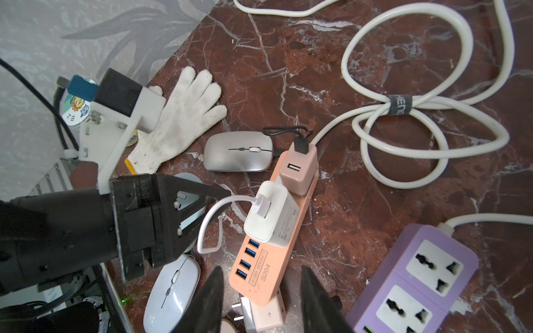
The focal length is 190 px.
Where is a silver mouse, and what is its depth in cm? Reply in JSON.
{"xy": [238, 151], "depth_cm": 26.4}
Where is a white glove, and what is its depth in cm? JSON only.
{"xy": [185, 115], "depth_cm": 32.9}
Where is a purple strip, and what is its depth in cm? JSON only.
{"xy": [415, 274], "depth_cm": 17.7}
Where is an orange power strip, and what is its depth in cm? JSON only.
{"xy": [268, 268], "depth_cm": 19.6}
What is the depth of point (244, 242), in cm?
21.0
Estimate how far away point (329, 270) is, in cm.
22.2
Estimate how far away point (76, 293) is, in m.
0.29
